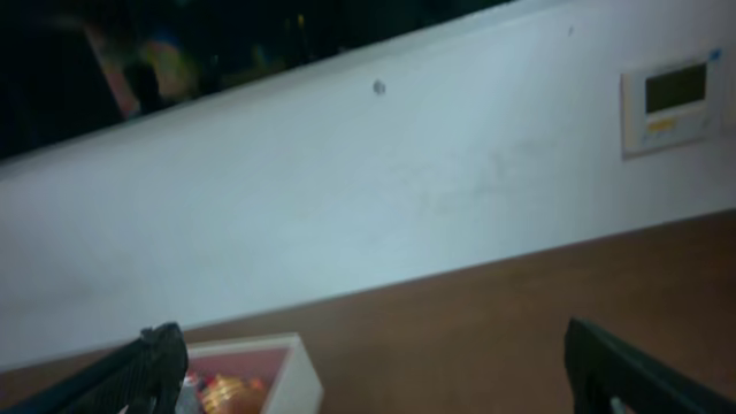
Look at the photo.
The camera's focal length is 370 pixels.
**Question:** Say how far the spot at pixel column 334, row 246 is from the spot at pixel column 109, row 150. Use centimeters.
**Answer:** The segment joining the spot at pixel column 334, row 246 and the spot at pixel column 109, row 150 has a length of 40.2 cm.

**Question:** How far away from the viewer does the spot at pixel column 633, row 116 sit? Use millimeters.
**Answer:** The range from the camera to the spot at pixel column 633, row 116 is 559 mm.

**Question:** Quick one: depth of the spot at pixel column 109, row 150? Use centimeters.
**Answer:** From the viewpoint of this photo, the spot at pixel column 109, row 150 is 60.7 cm away.

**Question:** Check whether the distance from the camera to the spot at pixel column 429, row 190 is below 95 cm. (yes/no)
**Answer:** yes

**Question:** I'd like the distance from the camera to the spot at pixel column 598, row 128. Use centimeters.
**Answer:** The spot at pixel column 598, row 128 lies at roughly 57.5 cm from the camera.

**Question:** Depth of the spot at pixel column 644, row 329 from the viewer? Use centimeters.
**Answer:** From where the picture was taken, the spot at pixel column 644, row 329 is about 43.3 cm away.

